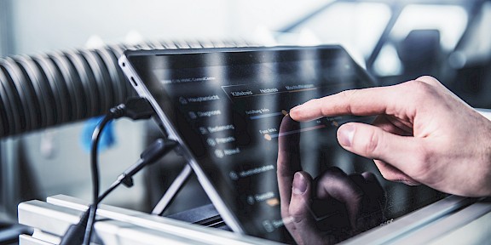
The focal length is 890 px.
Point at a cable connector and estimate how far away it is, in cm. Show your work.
Position in the image: (133, 109)
Edges: (109, 111), (153, 107)
Size in pixels = √((153 − 109)² + (111 − 107)²) = 44 px
Physical size ≈ 3.6 cm
Distance from the camera = focal length × physical size ÷ size in pixels = 890 × 3.6 ÷ 44 = 72.8 cm
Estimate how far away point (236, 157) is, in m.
0.714
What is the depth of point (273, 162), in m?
0.730
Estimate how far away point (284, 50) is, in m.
0.874
